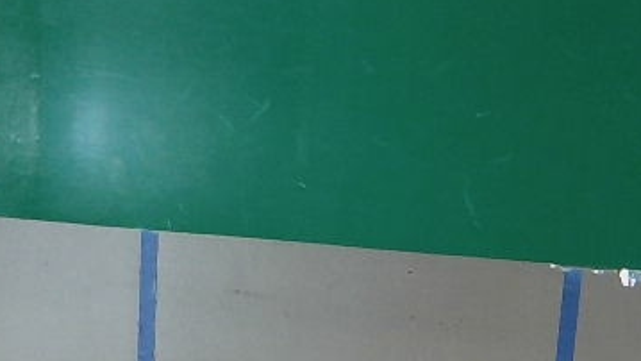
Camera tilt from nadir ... 10°
